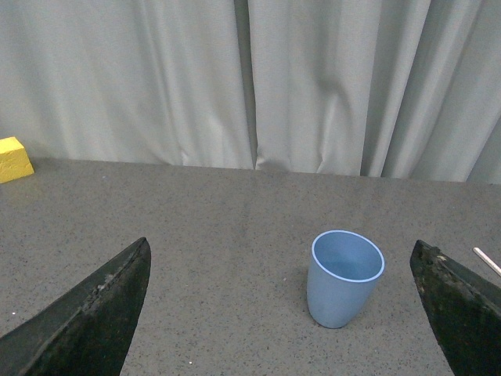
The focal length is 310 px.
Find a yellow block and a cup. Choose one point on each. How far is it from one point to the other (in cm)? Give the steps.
Yellow block: pixel (14, 159), depth ≈ 60.3 cm
Cup: pixel (340, 286), depth ≈ 31.8 cm
Difference across the image ≈ 57.4 cm
Depth difference = 60.3 − 31.8 = 28.5 cm
Straight-line distance = √(difference across the image² + depth difference²) = √(57.4² + 28.5²) = 64.1 cm
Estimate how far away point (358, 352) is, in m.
0.360
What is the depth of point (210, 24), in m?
0.530
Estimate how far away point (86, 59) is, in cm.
56.6
